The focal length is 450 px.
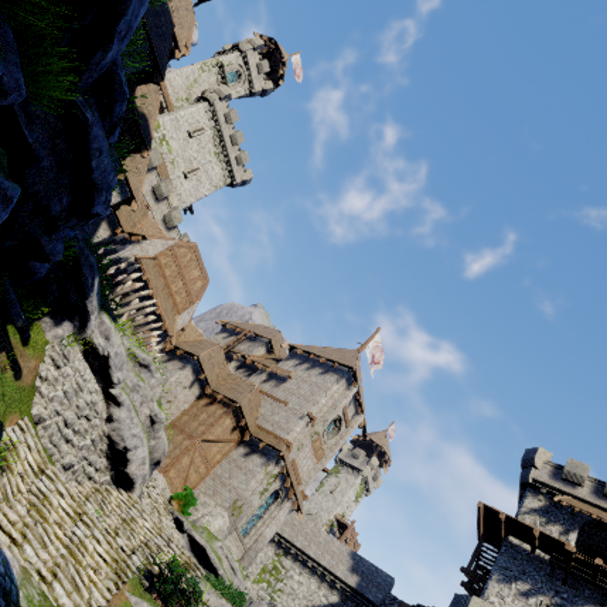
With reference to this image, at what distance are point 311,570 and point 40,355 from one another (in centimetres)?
3521

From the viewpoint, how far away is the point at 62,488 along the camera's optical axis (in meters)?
13.1

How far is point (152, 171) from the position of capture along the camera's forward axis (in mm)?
41103

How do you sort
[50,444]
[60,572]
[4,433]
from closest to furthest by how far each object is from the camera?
[60,572], [4,433], [50,444]

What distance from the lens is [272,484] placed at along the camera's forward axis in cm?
3055

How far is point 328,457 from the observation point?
35.3m

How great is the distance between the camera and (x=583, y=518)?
32887 millimetres

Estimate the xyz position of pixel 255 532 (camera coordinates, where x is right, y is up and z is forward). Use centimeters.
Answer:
(-337, -1524, 3044)

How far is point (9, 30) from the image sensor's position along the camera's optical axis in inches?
212

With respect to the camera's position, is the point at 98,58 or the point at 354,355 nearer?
the point at 98,58

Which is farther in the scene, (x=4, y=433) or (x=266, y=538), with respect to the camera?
(x=266, y=538)

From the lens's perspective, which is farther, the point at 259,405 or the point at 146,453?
the point at 259,405

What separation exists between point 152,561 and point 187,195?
42408 mm

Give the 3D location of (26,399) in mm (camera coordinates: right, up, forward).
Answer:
(-8724, -3004, 13548)

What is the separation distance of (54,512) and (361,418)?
2861 cm

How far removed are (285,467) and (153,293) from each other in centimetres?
1467

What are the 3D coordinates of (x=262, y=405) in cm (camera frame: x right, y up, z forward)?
(-332, -777, 3479)

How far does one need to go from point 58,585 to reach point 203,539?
16.0 metres

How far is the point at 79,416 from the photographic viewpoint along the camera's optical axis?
15.8 m

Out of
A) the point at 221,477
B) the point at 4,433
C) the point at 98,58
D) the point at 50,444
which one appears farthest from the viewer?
the point at 221,477

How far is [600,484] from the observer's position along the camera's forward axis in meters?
34.2

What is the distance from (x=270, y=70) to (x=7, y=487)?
2632 inches

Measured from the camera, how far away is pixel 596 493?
3380 centimetres
